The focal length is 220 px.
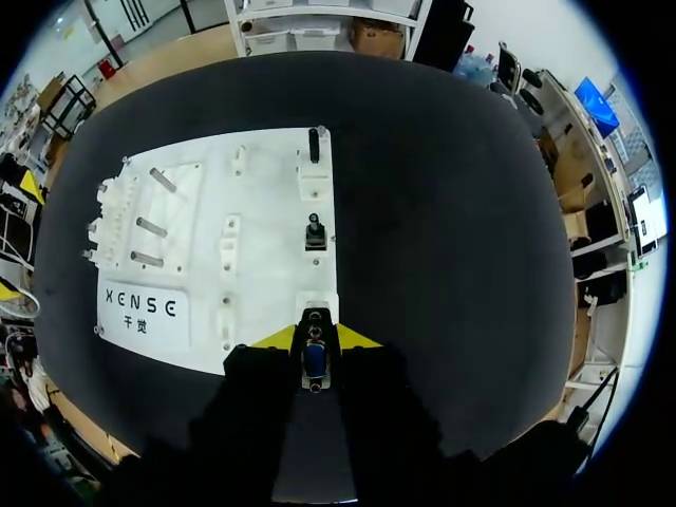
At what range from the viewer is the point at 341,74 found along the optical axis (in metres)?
0.263

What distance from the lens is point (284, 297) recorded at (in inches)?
7.09

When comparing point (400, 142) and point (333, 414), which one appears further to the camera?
point (400, 142)

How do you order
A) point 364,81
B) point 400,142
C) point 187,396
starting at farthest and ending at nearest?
point 364,81
point 400,142
point 187,396

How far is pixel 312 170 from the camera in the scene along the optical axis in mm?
185

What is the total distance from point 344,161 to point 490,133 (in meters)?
0.268

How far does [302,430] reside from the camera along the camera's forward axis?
0.507ft

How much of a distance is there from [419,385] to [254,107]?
369mm

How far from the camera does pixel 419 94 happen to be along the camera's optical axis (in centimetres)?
26.2

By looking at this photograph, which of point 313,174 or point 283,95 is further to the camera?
point 283,95

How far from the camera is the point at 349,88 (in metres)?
0.254

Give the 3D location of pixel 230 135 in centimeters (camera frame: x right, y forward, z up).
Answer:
(-11.0, 22.0, 13.0)

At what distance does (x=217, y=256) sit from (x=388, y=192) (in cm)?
17.5

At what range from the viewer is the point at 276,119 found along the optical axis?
23.3 cm

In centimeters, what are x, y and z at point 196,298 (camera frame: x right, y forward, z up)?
(-11.7, 17.6, -4.7)

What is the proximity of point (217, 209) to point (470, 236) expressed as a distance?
0.264m

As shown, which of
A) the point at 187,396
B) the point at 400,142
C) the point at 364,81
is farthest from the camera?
the point at 364,81

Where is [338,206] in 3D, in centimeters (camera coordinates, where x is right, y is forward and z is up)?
(1.2, 20.8, 3.8)

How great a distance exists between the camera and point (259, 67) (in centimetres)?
26.6

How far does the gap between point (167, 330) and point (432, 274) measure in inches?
10.37

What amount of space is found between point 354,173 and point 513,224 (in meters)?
0.223

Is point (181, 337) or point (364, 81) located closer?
point (181, 337)

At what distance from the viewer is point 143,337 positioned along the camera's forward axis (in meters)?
0.162
